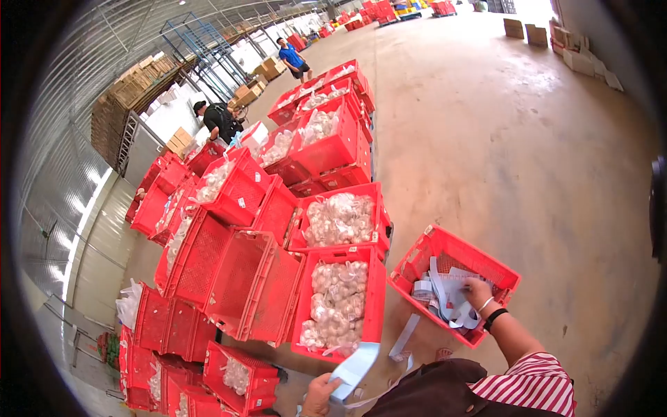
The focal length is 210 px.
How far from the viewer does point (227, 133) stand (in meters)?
2.116

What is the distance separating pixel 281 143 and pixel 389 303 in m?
1.576

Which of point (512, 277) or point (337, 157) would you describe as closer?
point (512, 277)

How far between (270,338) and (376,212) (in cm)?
93.4

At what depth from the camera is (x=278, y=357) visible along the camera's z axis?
130.4cm

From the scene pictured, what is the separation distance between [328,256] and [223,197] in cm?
68.3

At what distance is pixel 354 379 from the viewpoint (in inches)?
13.96

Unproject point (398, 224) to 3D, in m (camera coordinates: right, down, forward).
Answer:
(0.442, 0.107, 1.623)

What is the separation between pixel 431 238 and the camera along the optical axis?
3.731ft

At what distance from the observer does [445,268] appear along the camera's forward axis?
4.038ft

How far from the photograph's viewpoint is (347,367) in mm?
393

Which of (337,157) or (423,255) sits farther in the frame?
(337,157)

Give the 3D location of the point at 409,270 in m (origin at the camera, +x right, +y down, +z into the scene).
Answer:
(0.395, 0.347, 1.158)

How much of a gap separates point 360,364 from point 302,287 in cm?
80.2

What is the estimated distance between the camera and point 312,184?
1742 millimetres

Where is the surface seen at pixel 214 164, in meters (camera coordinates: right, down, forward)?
(-0.969, -0.352, 1.398)

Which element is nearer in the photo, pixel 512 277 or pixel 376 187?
pixel 512 277

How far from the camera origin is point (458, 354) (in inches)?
33.97

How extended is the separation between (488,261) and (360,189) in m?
0.899

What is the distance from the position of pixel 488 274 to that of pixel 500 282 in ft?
0.301

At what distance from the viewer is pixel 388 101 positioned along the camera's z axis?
2.631 metres

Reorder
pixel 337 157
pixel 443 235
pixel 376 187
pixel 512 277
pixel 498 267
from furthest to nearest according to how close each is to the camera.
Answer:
pixel 337 157 > pixel 376 187 > pixel 443 235 > pixel 498 267 > pixel 512 277

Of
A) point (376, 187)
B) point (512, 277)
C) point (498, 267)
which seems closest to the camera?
point (512, 277)
